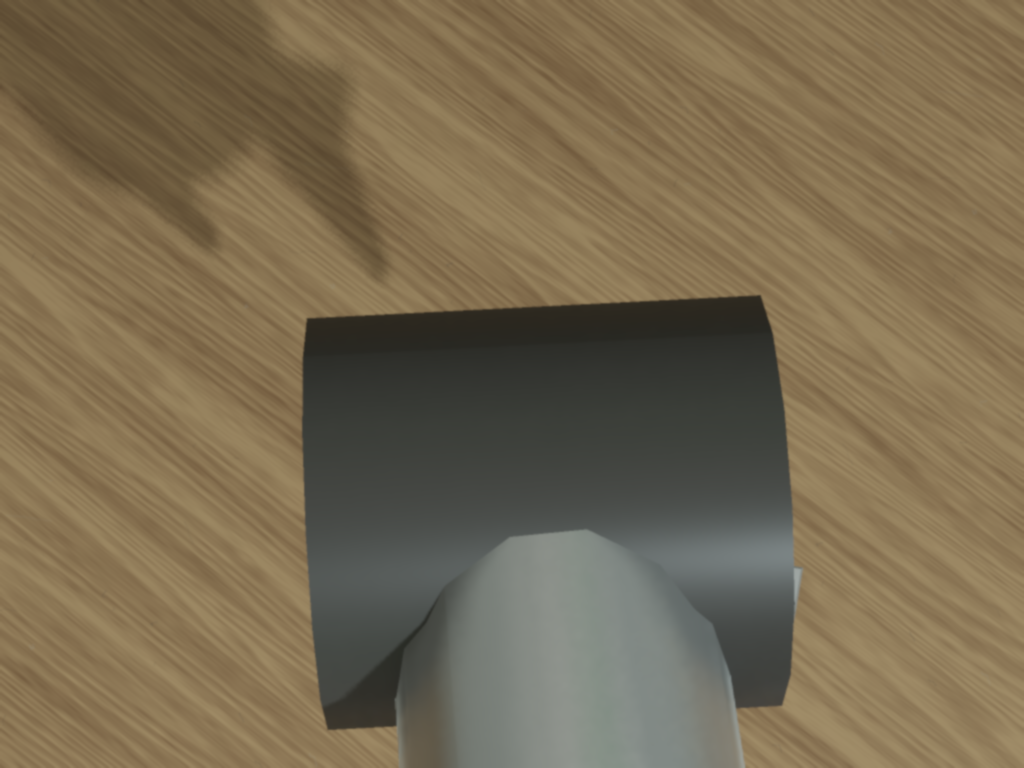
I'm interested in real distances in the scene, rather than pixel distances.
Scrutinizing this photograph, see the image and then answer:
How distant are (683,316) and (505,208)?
1.860 feet

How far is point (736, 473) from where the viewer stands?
1.184 feet

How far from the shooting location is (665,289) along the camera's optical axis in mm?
935

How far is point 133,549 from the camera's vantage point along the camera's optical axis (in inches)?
35.85

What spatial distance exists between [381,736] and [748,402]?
21.70 inches

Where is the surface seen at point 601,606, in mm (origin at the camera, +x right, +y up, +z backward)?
(13, -32, -352)

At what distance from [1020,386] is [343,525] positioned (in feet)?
1.994

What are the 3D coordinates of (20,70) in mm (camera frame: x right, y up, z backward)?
(-193, 123, -956)

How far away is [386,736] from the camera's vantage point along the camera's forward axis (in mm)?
894

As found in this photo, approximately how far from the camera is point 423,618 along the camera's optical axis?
1.188 feet

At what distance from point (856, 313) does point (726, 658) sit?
0.576m

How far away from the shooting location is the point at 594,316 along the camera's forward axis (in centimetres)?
38.1

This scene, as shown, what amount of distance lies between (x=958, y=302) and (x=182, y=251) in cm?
29.9

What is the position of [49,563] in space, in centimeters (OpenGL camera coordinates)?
(-17.3, -6.7, -90.9)

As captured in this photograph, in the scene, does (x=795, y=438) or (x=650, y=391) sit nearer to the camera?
(x=650, y=391)

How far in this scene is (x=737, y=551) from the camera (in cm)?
36.1

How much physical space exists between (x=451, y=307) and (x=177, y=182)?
118 millimetres

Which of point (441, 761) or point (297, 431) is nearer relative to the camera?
point (441, 761)

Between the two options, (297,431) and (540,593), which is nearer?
(540,593)

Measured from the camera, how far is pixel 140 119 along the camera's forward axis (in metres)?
0.951

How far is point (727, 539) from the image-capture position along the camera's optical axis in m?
0.361
